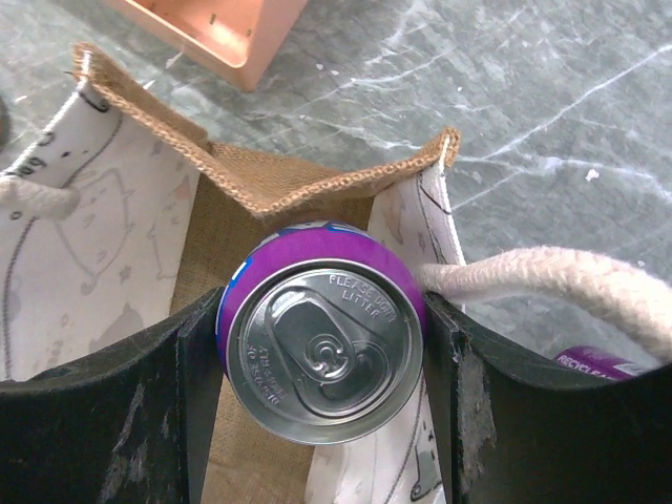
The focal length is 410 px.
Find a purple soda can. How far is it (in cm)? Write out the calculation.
Location: (320, 319)
Edge pixels: (259, 423), (385, 247)
Size in the image = √((385 - 259)² + (423 - 247)²) = 216 px
Physical size ≈ 6.1 cm
Distance from the camera = focal length × physical size / size in the image = 410 × 6.1 / 216 = 11.6 cm
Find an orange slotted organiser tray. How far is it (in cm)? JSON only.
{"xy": [232, 37], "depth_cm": 26.8}
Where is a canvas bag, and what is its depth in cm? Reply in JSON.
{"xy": [116, 242], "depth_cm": 16.0}
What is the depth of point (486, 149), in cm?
28.9
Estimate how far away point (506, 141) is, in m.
0.290
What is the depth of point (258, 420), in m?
0.115
